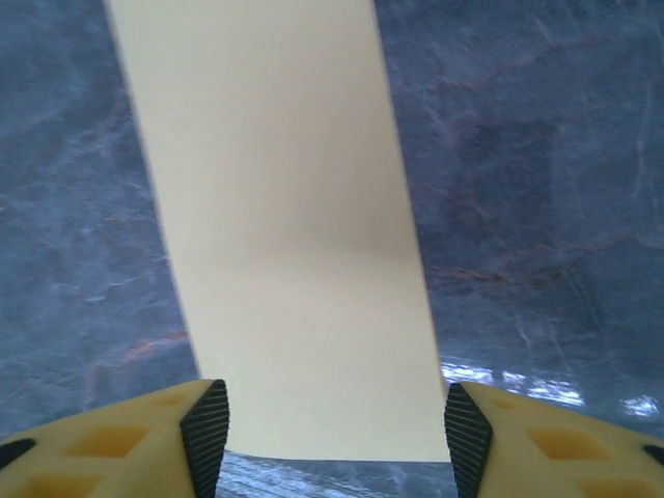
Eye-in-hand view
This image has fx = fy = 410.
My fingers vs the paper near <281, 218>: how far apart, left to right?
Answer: 1.9 cm to the left
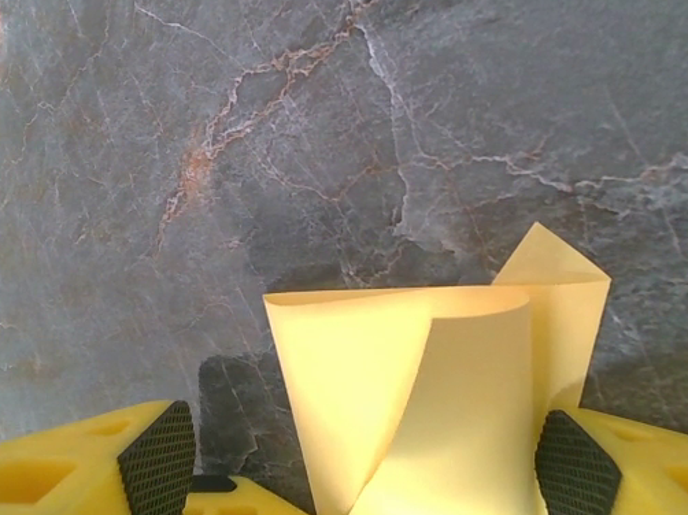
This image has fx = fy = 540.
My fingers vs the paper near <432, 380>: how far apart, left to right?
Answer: 1.1 cm to the right
